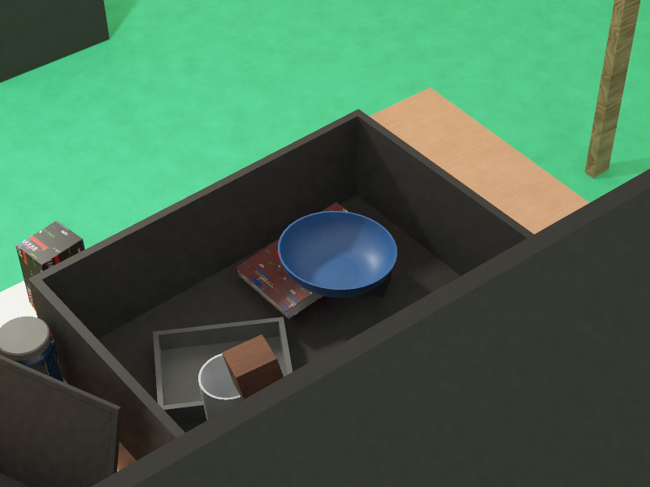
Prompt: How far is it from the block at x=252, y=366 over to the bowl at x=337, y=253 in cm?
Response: 36

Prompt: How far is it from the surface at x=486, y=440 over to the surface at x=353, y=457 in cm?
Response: 22

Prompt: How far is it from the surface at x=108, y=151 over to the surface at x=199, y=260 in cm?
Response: 145

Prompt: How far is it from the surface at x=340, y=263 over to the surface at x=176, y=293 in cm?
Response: 26

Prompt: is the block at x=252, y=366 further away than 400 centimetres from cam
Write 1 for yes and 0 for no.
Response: 0

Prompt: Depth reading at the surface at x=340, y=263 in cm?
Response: 190

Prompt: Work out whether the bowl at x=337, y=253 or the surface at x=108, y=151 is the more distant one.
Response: surface at x=108, y=151

